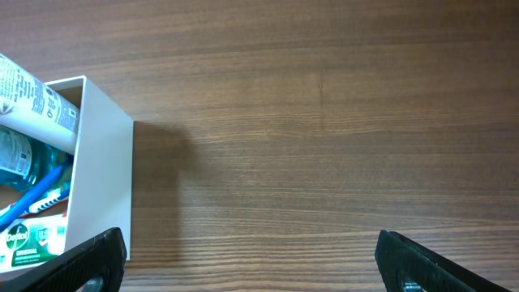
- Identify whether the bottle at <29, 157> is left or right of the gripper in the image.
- left
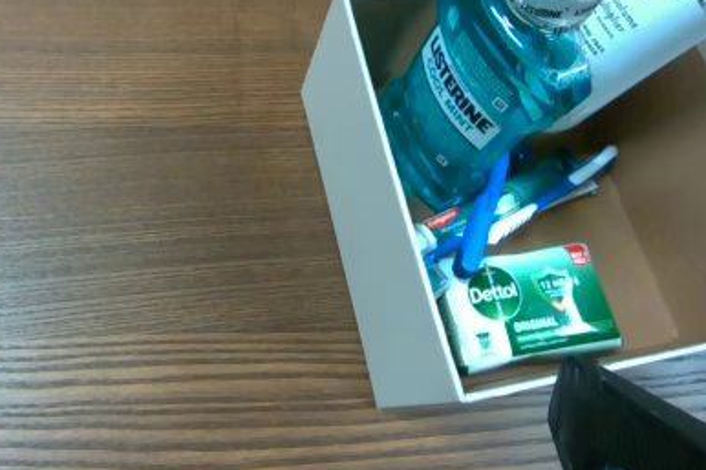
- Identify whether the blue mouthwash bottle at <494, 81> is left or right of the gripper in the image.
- right
